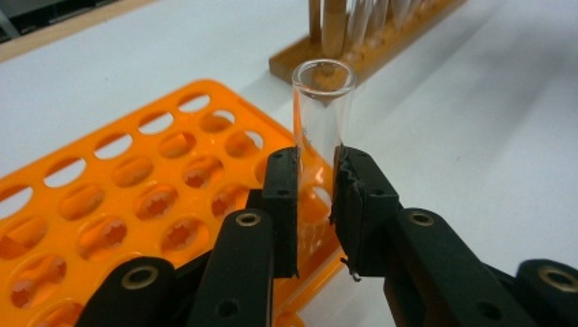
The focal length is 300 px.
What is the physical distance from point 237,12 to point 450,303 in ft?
1.151

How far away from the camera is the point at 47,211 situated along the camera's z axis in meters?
0.118

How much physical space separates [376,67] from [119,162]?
7.96 inches

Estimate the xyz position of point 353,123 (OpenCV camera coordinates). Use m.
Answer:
(0.046, -0.029, 0.212)

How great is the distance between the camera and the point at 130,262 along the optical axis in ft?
0.205

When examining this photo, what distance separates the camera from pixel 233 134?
0.142 meters

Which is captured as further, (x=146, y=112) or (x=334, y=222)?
(x=146, y=112)

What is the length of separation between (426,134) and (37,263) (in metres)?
0.216

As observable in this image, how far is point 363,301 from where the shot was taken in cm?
13.8

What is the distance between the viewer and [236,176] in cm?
12.6

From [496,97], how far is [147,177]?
0.805 ft

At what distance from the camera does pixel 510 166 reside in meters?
0.183

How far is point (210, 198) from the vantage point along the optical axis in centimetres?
12.0

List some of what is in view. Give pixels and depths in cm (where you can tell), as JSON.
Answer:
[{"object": "open glass tube", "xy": [323, 111]}, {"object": "orange rack", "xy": [102, 198], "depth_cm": 12.3}]

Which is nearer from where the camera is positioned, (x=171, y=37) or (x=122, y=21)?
(x=171, y=37)

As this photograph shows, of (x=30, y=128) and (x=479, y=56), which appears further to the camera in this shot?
(x=479, y=56)

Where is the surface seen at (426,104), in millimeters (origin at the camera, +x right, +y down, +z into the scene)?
(103, -45, 222)

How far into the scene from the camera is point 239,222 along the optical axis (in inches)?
2.78
